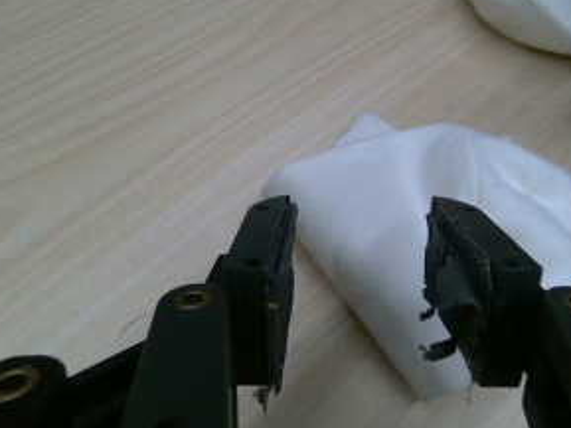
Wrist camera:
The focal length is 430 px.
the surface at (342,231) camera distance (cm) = 12.9
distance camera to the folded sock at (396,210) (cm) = 13.3
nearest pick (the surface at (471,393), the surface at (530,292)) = surface at (530,292)
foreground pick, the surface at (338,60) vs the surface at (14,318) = surface at (14,318)
